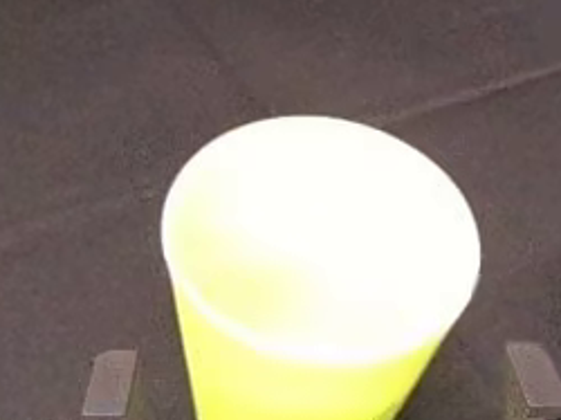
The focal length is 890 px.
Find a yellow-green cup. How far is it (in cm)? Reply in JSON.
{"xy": [317, 241], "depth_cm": 20.9}
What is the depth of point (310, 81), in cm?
33.8
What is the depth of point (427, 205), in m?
0.190
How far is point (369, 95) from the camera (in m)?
0.334
